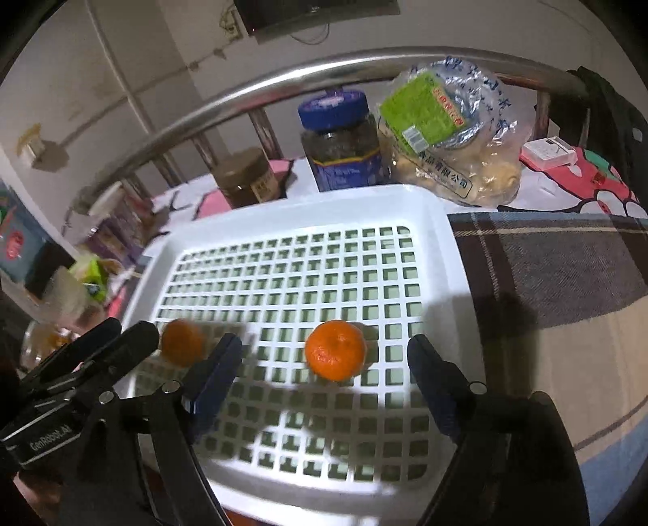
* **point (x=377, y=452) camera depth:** 11.5 cm.
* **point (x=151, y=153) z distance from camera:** 42.7 cm.
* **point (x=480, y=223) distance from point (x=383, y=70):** 27.5 cm.
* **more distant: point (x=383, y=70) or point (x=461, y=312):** Point (x=383, y=70).
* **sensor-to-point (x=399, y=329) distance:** 16.0 cm.
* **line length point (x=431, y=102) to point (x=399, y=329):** 20.2 cm.
